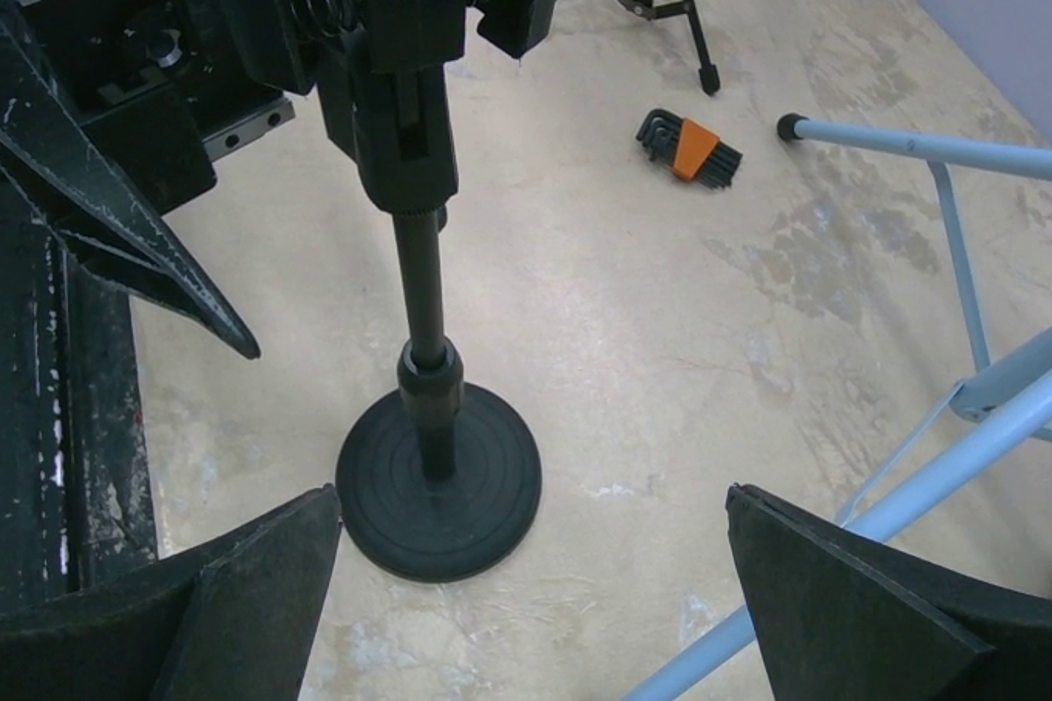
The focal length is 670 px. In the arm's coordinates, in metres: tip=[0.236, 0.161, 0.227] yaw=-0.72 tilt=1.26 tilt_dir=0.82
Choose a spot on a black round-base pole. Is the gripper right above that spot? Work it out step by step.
Black round-base pole: at (437, 468)
Spot straight below the gripper: (488, 626)
Gap right in the image ≈ -0.029 m
Gap up in the image ≈ 0.068 m
Image right, in the arm's axes = (cos(yaw), sin(yaw)) = (cos(-0.72), sin(-0.72)) = (0.752, -0.659)
Image up, in the arm's axes = (-sin(yaw), cos(yaw)) = (0.659, 0.752)
Move = gap right × image right + gap up × image up = -0.029 × (0.752, -0.659) + 0.068 × (0.659, 0.752) = (0.023, 0.070) m
Goal = tip + move = (0.236, 0.161) + (0.023, 0.070) = (0.259, 0.231) m
Distance to move = √(0.023² + 0.070²) = 0.074 m
Lined up (within 0.02 m)? 0.074 ≥ 0.02, so no
